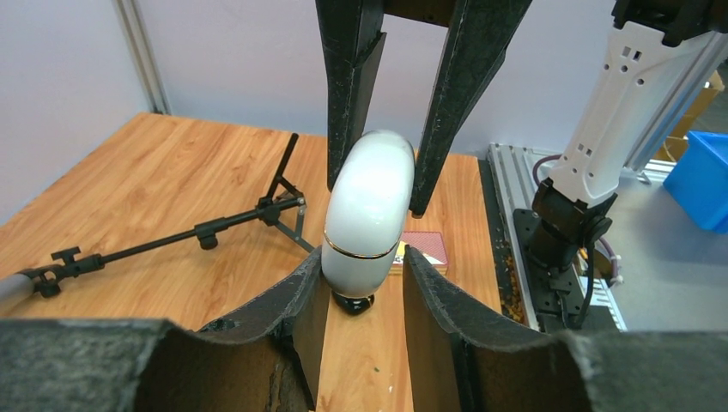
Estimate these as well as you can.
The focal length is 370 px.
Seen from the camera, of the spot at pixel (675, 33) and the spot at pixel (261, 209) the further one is the spot at pixel (261, 209).
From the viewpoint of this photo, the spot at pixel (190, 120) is 763 millimeters away.
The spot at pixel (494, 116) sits 753 millimeters from the camera.
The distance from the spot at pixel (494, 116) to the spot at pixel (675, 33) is 463 millimeters.
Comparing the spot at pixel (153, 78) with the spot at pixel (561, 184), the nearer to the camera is the spot at pixel (561, 184).
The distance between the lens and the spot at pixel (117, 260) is 495 millimeters.
